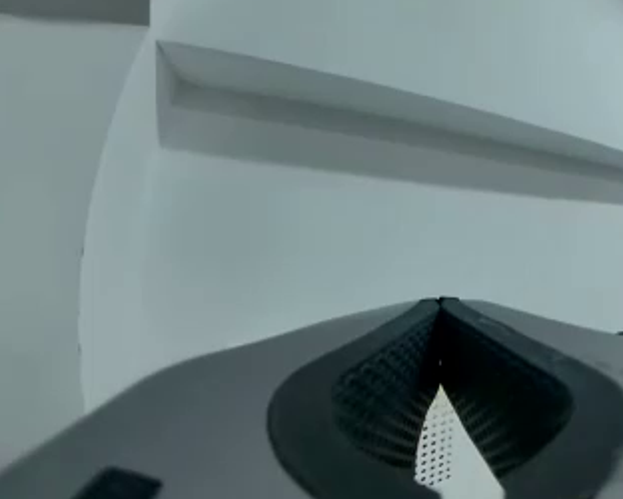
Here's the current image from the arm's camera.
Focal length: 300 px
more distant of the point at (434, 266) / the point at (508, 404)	point at (434, 266)
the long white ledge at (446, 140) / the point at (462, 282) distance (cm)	36.8
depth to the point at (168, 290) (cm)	63.6
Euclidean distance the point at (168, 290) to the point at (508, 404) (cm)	65.2
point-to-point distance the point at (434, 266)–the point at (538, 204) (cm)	39.7
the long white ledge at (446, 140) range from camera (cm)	68.0
